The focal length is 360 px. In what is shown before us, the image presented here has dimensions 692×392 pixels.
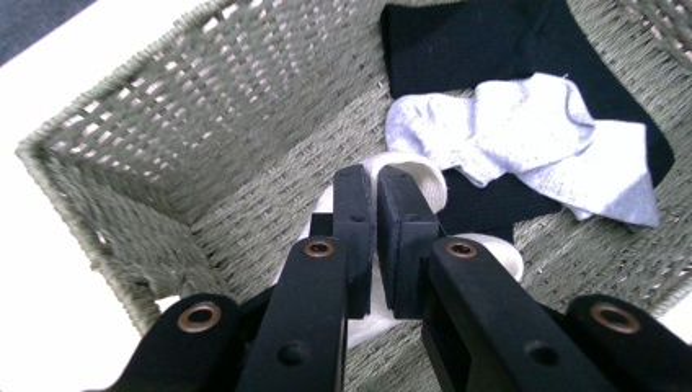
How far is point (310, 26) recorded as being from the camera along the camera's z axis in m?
0.231

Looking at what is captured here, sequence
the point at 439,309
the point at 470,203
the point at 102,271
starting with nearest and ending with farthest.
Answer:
the point at 439,309
the point at 102,271
the point at 470,203

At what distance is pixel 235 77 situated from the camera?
22.3 cm

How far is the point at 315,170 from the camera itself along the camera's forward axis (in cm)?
27.2

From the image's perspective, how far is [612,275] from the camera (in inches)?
9.64

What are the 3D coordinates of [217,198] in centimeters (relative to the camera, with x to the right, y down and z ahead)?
(-9.8, 0.2, 27.0)

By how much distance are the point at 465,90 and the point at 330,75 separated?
0.107m

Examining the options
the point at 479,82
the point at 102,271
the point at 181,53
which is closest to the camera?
the point at 102,271

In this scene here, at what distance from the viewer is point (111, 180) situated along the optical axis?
0.206 m

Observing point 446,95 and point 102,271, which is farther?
point 446,95

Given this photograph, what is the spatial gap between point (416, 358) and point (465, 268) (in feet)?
0.669

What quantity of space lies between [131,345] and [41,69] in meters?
0.244

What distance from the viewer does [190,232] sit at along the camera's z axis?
0.263 m

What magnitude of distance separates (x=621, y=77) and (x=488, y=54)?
105mm

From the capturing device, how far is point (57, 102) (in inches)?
11.62

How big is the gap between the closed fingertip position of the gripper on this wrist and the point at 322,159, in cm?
16.6

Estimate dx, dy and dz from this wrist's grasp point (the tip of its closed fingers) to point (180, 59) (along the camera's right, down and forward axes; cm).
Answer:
(-9.6, -7.3, 7.0)

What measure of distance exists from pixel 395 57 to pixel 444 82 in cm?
4.2

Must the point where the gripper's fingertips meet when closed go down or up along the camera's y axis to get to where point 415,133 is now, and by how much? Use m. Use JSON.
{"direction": "up", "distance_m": 0.046}

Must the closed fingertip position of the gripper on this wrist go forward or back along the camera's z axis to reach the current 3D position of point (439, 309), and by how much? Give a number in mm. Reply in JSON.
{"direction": "back", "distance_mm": 32}

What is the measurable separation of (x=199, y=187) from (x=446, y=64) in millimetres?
212

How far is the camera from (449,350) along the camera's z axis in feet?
0.240

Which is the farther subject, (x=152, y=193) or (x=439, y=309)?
(x=152, y=193)

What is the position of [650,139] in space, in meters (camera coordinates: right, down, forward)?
(0.222, -0.041, 0.256)

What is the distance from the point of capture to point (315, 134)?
27.5 cm

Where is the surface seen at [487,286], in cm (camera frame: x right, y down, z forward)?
(2.6, 1.7, 6.5)

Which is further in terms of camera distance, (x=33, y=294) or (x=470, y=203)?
(x=33, y=294)
